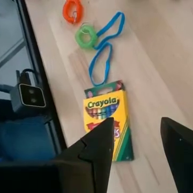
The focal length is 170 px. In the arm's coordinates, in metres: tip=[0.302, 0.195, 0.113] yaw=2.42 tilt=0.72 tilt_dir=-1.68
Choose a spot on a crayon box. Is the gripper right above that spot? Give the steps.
Crayon box: pixel (108, 107)
Spot straight below the gripper: (177, 129)
Offset right in the image ≈ -0.094 m
Offset up in the image ≈ 0.032 m
Image right, in the arm's axes = (cos(yaw), sin(yaw)) = (cos(2.42), sin(2.42)) = (-0.751, 0.661)
Image up, in the arm's axes = (-sin(yaw), cos(yaw)) = (-0.661, -0.751)
Move = offset right × image right + offset up × image up = -0.094 × (-0.751, 0.661) + 0.032 × (-0.661, -0.751) = (0.049, -0.086) m
Goal = tip + move = (0.302, 0.195) + (0.049, -0.086) = (0.351, 0.109) m
Distance to move = √(0.049² + (-0.086)²) = 0.099 m
Lined up (within 0.02 m)? 0.099 ≥ 0.02, so no
